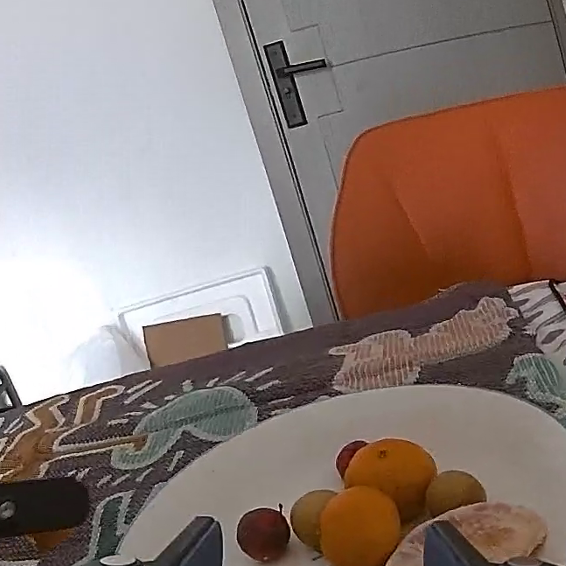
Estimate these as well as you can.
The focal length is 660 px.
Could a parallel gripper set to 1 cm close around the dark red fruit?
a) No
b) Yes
a

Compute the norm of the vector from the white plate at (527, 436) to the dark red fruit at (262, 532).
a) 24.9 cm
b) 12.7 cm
b

